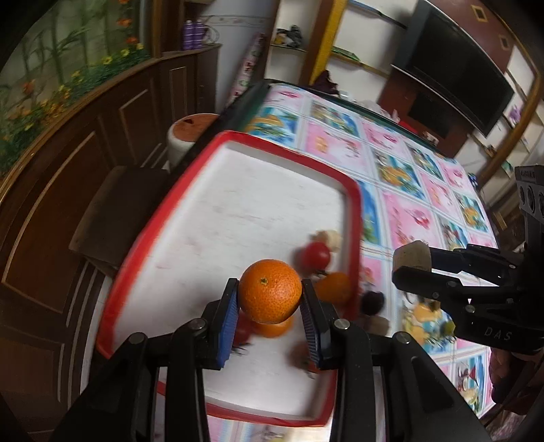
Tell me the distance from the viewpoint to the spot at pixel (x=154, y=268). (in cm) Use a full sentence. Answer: In camera coordinates, the spot at pixel (x=154, y=268) has a depth of 17.2 centimeters.
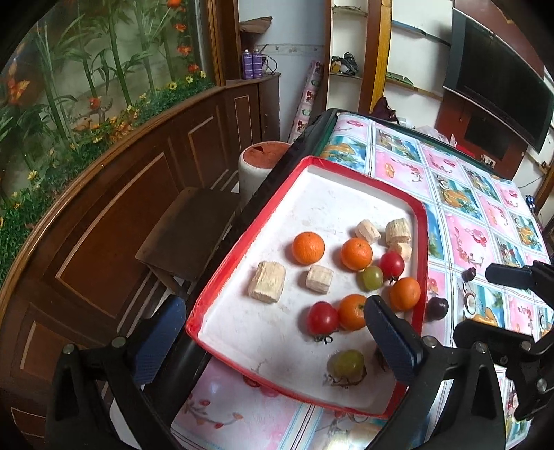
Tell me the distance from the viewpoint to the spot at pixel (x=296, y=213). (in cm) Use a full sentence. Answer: In camera coordinates, the spot at pixel (x=296, y=213) has a depth of 27.3 centimeters.
